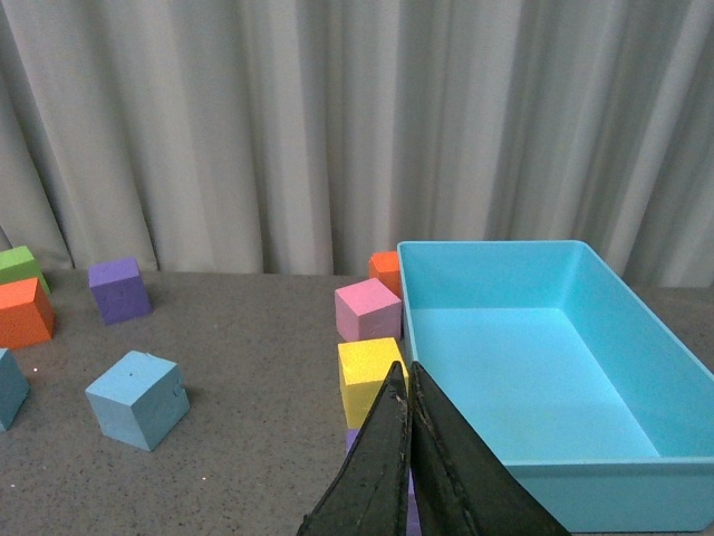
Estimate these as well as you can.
Prompt: From the camera's view, which side of the plain blue block at <137, 399> should you push, right or left, to slide it away from the yellow block at <365, 360>?
A) right
B) left
Response: A

Prompt: If this photo were flipped left-to-right, on which side would the purple block at <117, 287> appear, right or left?
A) right
B) left
Response: A

Prompt: If the orange block at <26, 309> is tapped gently on its left side as the camera sees it, so it shifts a bit, are the plain blue block at <137, 399> and the orange block at <26, 309> closer together or further apart afterwards?
A) further apart
B) closer together
Response: B

Prompt: If someone blew on the orange block at <26, 309> from the side facing away from the middle of the photo, which way would it drift in the image, right or left?
A) right
B) left
Response: A

Prompt: After the wrist spins the camera 360 degrees about its viewing axis, where does the purple block at <117, 287> appear, right or left?
A) right
B) left
Response: B

Prompt: Does the purple block at <117, 287> fail to be farther from the camera than the plain blue block at <137, 399>?
A) no
B) yes
Response: A

